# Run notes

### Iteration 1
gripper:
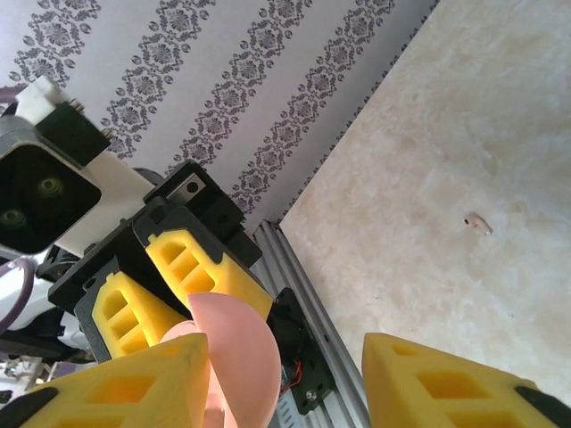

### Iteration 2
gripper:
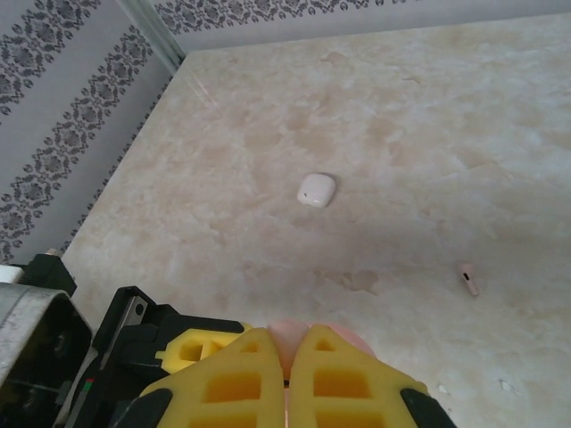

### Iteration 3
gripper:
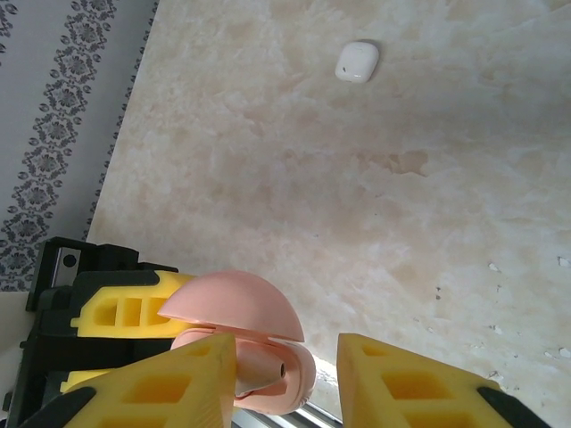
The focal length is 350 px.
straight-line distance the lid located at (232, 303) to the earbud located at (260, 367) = 2.0 cm
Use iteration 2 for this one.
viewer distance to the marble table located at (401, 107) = 49.0 cm
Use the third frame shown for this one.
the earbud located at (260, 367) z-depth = 9.9 cm
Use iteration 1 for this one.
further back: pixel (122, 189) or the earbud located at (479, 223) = The earbud located at (479, 223)
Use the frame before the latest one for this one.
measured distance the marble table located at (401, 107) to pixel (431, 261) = 23.2 cm
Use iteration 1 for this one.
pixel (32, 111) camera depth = 14.2 cm
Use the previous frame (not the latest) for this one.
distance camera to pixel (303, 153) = 51.5 cm
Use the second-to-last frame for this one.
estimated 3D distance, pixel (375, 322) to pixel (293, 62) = 47.6 cm
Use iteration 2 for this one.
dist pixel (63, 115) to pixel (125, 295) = 60.9 cm
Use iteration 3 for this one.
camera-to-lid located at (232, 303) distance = 10.0 cm
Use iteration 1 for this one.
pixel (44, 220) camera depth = 14.1 cm
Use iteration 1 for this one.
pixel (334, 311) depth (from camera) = 51.0 cm
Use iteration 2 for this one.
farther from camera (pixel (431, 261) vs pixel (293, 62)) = Pixel (293, 62)
